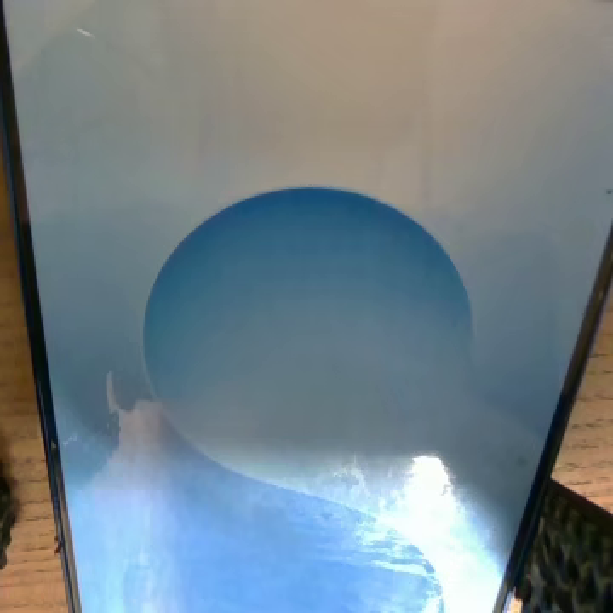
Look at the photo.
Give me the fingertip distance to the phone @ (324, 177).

2.3 in

